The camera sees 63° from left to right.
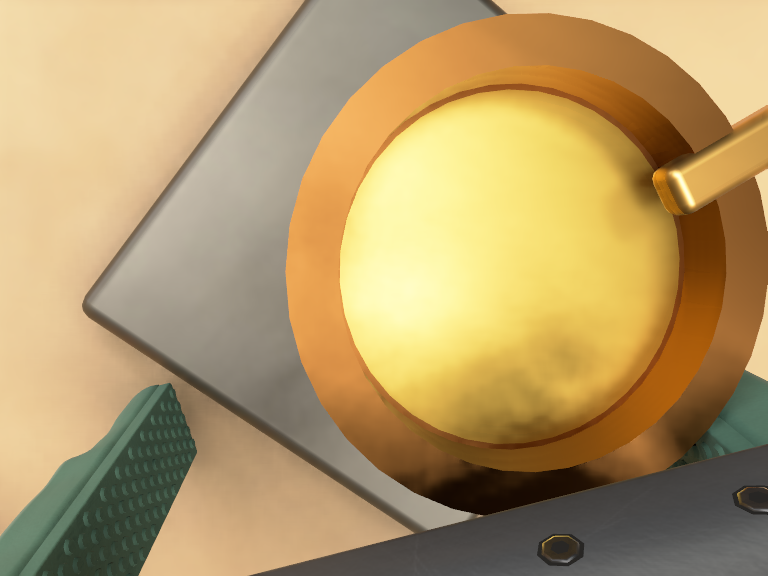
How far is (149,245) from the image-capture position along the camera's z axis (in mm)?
180

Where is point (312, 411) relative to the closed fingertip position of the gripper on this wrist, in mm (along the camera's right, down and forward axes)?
(-16, 14, 6)

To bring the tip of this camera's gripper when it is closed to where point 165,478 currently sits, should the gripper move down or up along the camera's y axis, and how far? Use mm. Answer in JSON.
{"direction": "down", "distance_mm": 25}

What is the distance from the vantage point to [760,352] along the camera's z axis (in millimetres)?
228

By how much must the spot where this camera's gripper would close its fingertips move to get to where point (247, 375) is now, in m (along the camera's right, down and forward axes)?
(-0.035, 0.002, 0.002)

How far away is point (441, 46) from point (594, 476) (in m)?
0.065

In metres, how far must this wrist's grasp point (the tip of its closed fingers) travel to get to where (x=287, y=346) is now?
0.025

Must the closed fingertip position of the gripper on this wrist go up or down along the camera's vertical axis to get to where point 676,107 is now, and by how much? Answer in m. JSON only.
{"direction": "up", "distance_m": 0.050}

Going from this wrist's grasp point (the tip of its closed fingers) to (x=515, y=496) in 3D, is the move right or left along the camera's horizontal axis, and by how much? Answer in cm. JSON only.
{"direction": "right", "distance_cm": 2.4}

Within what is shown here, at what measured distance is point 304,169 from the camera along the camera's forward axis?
18.5cm

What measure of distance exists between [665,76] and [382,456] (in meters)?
0.068

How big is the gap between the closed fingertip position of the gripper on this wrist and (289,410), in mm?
27

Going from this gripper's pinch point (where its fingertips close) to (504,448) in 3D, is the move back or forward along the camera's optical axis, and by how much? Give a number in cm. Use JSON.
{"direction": "back", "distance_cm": 8.4}

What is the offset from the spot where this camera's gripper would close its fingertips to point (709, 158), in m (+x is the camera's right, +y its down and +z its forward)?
(0.053, -0.043, -0.094)

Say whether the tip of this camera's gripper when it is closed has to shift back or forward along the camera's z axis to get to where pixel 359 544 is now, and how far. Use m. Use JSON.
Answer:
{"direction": "forward", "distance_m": 0.027}

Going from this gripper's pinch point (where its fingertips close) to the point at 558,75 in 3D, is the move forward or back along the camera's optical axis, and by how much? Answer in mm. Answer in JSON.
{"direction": "back", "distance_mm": 93}

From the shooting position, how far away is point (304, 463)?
20.6 cm

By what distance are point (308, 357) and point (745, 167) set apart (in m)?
0.069

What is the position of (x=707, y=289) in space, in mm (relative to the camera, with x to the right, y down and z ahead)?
(50, 0, 97)

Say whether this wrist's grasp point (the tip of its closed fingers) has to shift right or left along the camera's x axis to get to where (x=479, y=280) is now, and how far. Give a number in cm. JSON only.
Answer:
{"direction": "right", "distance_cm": 2.0}
